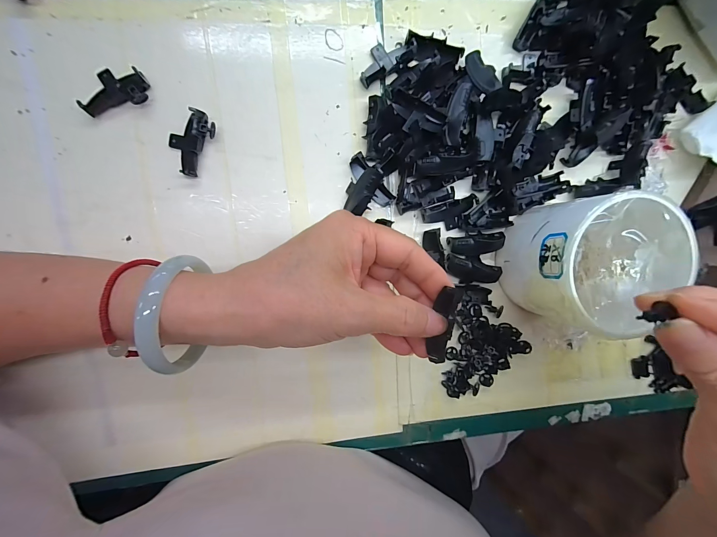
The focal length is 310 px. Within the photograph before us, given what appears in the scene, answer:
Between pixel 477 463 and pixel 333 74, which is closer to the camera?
pixel 333 74

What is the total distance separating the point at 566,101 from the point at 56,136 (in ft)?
1.177

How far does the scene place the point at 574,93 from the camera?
0.237 meters

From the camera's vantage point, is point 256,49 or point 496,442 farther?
point 496,442

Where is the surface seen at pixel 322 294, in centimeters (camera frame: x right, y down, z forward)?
(-1.6, 1.2, 13.8)

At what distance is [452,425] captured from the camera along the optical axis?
0.253 metres

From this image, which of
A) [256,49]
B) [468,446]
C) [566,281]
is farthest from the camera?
[468,446]

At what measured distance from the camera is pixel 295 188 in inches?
8.62

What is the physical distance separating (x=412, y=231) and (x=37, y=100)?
0.258 m

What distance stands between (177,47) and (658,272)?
0.332 metres

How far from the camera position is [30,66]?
192mm

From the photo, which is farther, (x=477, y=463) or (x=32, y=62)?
(x=477, y=463)

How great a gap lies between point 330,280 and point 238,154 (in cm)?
13.0

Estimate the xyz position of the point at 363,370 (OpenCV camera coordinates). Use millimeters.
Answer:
(4, 79, 240)

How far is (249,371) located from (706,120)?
398 mm

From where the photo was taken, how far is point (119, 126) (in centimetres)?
20.1

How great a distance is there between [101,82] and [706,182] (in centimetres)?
45.6

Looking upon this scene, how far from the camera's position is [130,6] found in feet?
0.649

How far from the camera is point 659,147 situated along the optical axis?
250 mm

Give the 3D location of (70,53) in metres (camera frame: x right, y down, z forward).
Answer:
(-0.182, -0.136, 0.195)

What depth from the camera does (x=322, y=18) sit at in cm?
21.2

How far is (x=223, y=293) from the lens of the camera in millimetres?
140

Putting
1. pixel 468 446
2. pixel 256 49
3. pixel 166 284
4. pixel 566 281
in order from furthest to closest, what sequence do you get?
pixel 468 446 → pixel 256 49 → pixel 566 281 → pixel 166 284
